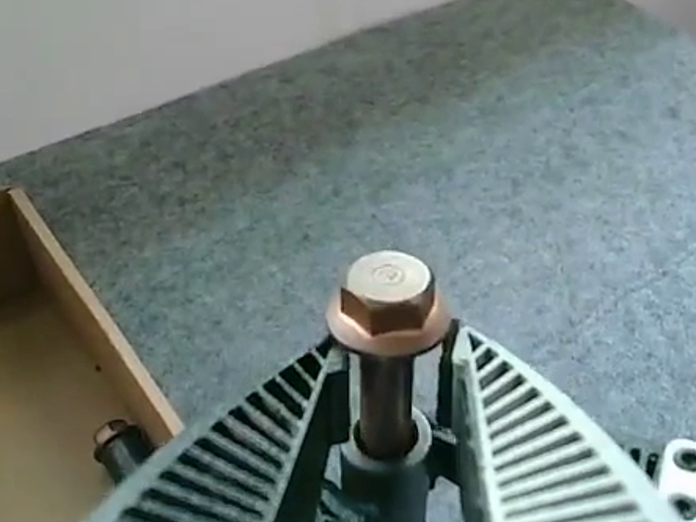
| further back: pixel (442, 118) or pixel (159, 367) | pixel (442, 118) |
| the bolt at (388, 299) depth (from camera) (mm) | 109 |
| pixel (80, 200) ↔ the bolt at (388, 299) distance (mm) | 350 |
